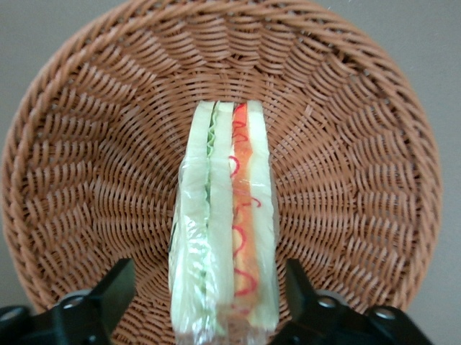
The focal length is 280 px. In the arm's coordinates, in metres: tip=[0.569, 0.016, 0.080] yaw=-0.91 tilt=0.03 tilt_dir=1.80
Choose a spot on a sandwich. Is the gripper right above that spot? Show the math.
Sandwich: pixel (224, 237)
Where the gripper would land: (211, 265)
Offset right in the image ≈ 0.009 m
Offset up in the image ≈ 0.026 m
Image right, in the arm's axes = (cos(yaw), sin(yaw)) = (cos(-0.91), sin(-0.91)) = (0.614, -0.790)
Image up, in the arm's axes = (-sin(yaw), cos(yaw)) = (0.790, 0.614)
Move = offset right · image right + offset up · image up = 0.009 · (0.614, -0.790) + 0.026 · (0.790, 0.614) = (0.026, 0.009) m
New position = tip + move = (0.569, 0.016) + (0.026, 0.009) = (0.595, 0.025) m
Length of the move = √(0.026² + 0.009²) = 0.028 m
Lined up (within 0.02 m)? 0.028 ≥ 0.02, so no
